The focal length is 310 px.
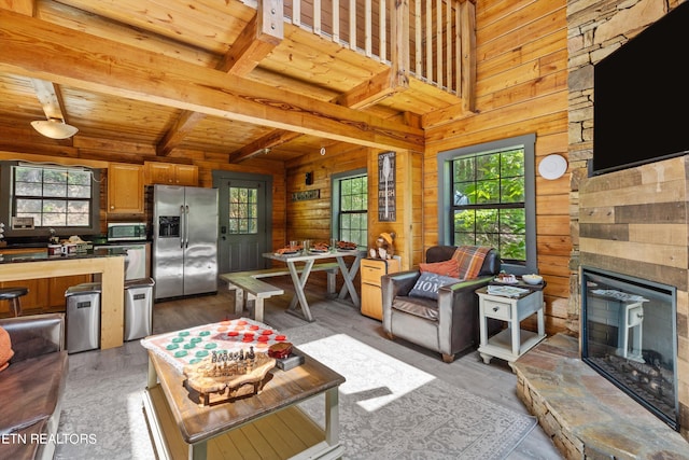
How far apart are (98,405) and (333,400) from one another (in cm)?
173

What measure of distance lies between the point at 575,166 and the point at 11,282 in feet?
21.6

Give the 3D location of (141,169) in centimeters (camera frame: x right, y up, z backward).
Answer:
(-339, 101, -523)

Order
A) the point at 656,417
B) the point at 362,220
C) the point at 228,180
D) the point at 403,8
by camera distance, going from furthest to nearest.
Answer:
the point at 228,180 > the point at 362,220 > the point at 403,8 > the point at 656,417

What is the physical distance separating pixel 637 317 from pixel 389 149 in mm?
2848

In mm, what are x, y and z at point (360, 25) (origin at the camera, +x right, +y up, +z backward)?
(157, 2061, -3158)

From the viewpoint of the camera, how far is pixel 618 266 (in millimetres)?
1813

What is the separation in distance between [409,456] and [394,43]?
116 inches

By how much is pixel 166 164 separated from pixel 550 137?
18.3 ft

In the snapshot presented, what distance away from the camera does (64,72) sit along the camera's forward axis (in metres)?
2.02

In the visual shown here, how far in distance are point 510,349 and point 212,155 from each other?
593cm

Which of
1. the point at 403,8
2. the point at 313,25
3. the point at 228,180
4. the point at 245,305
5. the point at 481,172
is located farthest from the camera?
the point at 228,180

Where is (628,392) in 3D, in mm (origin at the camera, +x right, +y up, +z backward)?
(1543, -884, -1705)

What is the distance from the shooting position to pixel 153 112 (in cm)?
404

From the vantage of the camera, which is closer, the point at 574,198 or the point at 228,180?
the point at 574,198

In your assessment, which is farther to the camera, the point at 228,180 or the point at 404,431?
the point at 228,180

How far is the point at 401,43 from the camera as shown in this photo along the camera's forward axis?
2.67 m

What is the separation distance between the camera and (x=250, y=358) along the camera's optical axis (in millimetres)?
1539

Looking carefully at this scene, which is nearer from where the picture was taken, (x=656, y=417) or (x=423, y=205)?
(x=656, y=417)

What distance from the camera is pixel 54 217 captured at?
4719mm

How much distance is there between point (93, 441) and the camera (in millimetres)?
1742

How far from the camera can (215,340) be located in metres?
1.84

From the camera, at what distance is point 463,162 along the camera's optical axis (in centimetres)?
383
